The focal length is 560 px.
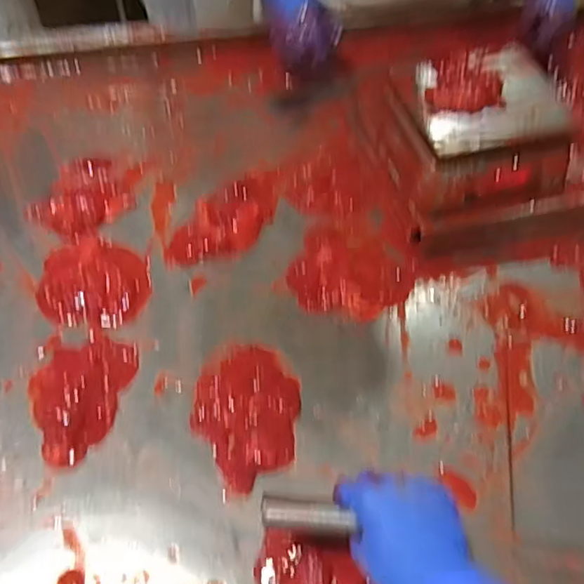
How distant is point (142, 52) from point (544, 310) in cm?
78.0

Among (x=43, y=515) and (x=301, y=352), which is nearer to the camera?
(x=43, y=515)

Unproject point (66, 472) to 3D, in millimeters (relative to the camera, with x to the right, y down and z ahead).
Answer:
(-240, 192, 597)

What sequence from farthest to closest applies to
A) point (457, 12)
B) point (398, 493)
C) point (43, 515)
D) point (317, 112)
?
point (457, 12) > point (317, 112) > point (43, 515) > point (398, 493)

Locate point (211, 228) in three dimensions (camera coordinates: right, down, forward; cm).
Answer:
(-11.4, -9.0, 79.8)

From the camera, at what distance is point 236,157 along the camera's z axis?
87.5 centimetres

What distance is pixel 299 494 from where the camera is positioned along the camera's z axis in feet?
1.93

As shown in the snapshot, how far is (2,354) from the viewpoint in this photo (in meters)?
0.68

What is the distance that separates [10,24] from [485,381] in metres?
1.70

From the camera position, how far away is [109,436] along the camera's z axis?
0.62 meters

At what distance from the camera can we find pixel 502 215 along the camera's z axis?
79.4cm

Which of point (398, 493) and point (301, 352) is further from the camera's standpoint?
point (301, 352)

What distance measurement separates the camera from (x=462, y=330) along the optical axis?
72.8 centimetres

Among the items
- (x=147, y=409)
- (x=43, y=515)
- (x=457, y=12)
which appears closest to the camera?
(x=43, y=515)

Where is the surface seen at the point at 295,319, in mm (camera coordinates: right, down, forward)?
(5, 35, 720)

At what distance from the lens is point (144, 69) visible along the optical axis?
38.18 inches

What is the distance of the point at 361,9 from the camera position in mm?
1023

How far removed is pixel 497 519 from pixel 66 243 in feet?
2.09

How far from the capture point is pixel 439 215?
2.586ft

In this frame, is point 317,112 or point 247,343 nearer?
point 247,343

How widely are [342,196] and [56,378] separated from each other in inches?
18.21

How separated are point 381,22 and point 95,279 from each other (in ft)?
2.34

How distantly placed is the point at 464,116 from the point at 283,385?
43.3 cm
